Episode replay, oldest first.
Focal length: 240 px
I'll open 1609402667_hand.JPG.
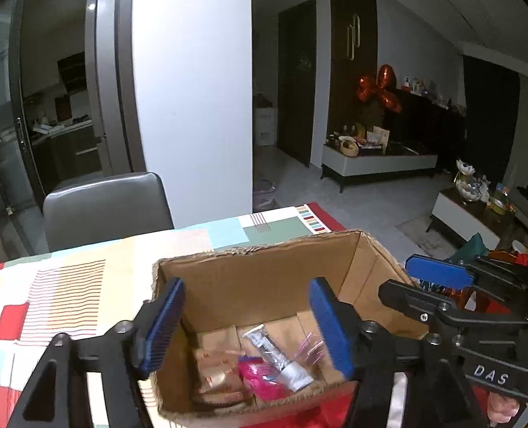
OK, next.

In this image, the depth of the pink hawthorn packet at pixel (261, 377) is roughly 21.4 centimetres.
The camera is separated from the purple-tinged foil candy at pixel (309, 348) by 27.2 centimetres.
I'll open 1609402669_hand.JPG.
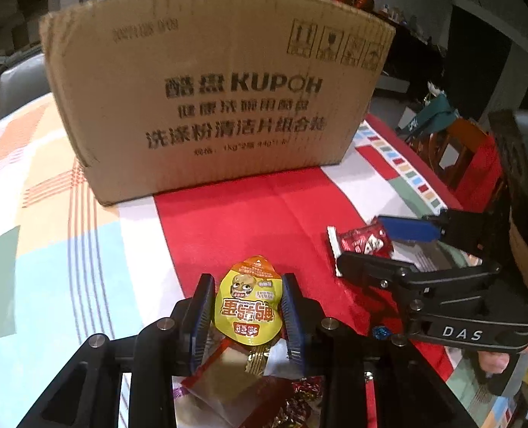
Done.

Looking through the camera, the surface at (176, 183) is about 17.3 centimetres away.
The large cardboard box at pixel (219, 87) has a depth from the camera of 12.3 centimetres.
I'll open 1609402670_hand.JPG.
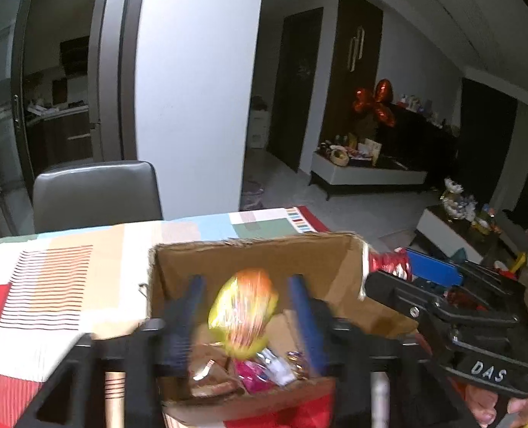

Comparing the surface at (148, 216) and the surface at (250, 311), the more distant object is the surface at (148, 216).
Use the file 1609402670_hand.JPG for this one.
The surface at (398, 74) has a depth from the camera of 225.0 centimetres.
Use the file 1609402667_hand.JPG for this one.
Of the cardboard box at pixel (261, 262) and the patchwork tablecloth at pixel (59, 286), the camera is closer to the cardboard box.
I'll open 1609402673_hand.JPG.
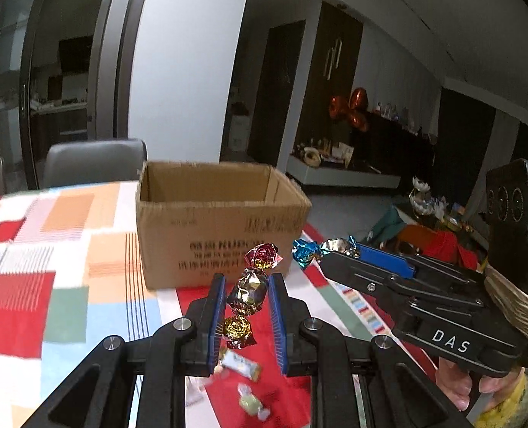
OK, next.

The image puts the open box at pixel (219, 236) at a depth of 29.9 centimetres.
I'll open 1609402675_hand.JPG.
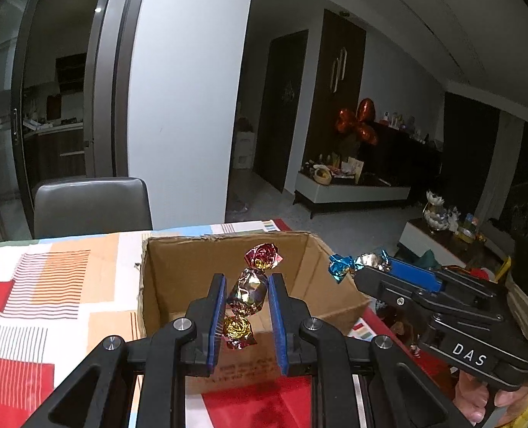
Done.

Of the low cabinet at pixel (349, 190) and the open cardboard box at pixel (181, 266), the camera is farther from the low cabinet.
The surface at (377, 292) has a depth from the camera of 13.4 centimetres.
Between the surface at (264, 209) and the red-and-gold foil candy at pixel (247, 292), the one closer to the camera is the red-and-gold foil candy at pixel (247, 292).
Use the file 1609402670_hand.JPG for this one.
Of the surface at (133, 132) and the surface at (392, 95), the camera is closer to the surface at (133, 132).
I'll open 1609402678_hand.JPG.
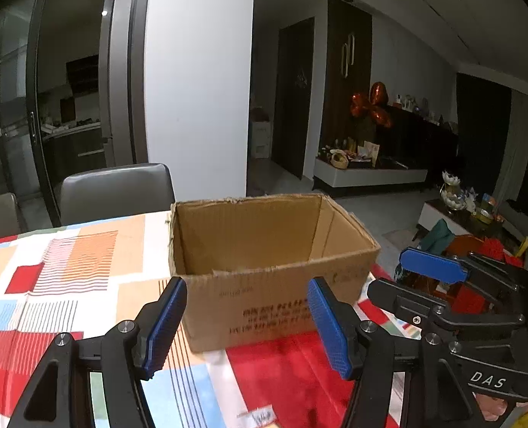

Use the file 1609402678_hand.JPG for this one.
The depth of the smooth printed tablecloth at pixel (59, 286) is 30.8 centimetres.
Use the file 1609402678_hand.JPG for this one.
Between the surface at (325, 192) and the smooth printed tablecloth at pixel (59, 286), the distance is 257.0 centimetres.
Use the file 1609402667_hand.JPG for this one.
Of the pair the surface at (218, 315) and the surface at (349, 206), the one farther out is the surface at (349, 206).
